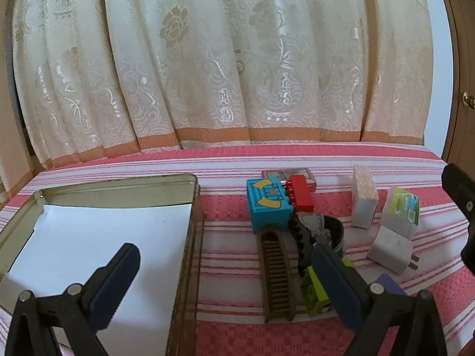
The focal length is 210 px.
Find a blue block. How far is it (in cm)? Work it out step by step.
Position in the image: (269, 207)
Endpoints: (248, 207), (288, 201)
Apparent size = √((288 − 248)² + (207 − 201)²) = 40 px
Actual size ≈ 4.3 cm
Depth = focal length × actual size ÷ apparent size = 210 × 4.3 ÷ 40 = 22.6 cm
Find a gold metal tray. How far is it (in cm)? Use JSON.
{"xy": [173, 188], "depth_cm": 23.6}
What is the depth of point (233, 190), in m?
0.29
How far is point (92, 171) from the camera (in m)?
0.40
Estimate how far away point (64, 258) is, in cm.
18.3
